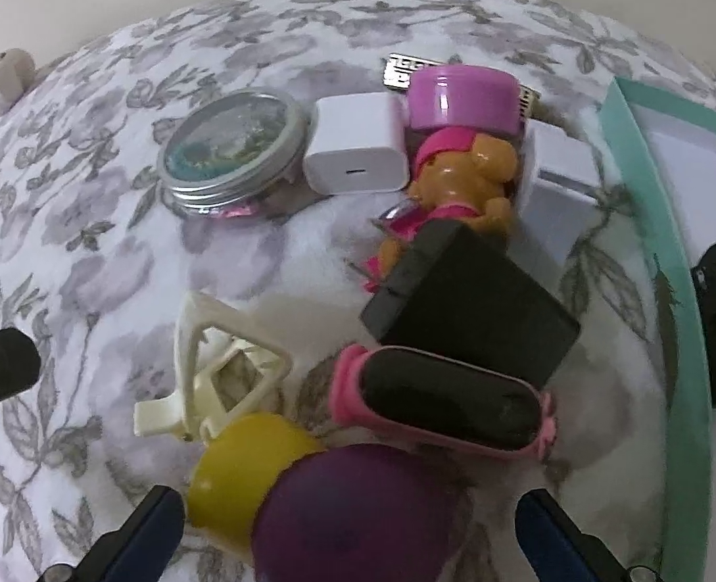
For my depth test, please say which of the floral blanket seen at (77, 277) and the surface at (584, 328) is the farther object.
The floral blanket seen at (77, 277).

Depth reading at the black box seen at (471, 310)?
97 mm.

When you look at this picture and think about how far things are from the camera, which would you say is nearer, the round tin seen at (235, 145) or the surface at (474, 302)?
The surface at (474, 302).

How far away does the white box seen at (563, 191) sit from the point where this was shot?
102 mm.

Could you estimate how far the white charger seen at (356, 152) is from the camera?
156 mm.

